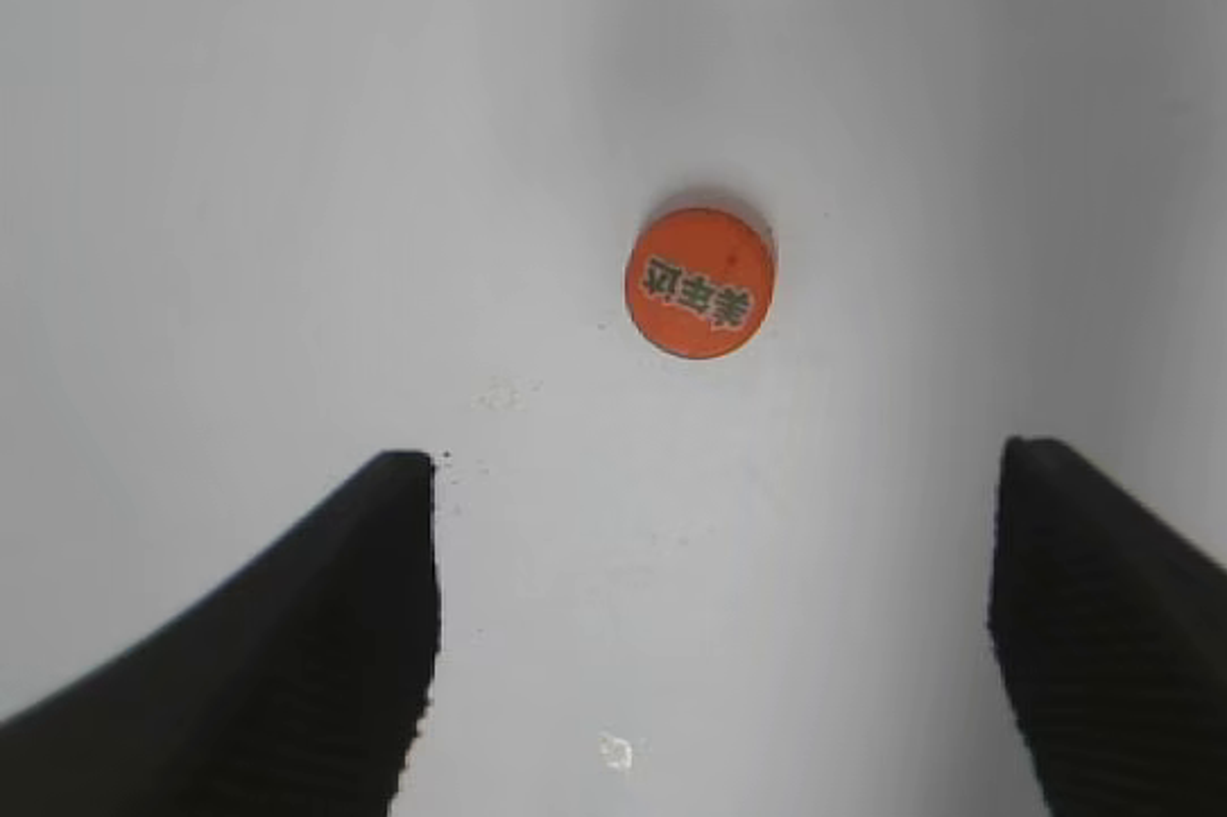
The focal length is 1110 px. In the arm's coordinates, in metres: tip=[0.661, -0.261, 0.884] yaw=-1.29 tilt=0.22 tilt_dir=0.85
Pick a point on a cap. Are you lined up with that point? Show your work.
Cap: pixel (705, 277)
Spot straight below the gripper: (767, 313)
Error right in the image ~ -0.011 m
Error up in the image ~ 0.007 m
Image right, in the arm's axes = (cos(yaw), sin(yaw)) = (cos(-1.29), sin(-1.29)) = (0.277, -0.961)
Image up, in the arm's axes = (-sin(yaw), cos(yaw)) = (0.961, 0.277)
Move = error right * image right + error up * image up = -0.011 * (0.277, -0.961) + 0.007 * (0.961, 0.277) = (0.004, 0.013) m
Goal = tip + move = (0.661, -0.261) + (0.004, 0.013) = (0.665, -0.248) m
Length of the move = sqrt(0.004**2 + 0.013**2) = 0.014 m
Lined up (within 0.02 m)? 0.014 < 0.02, so yes
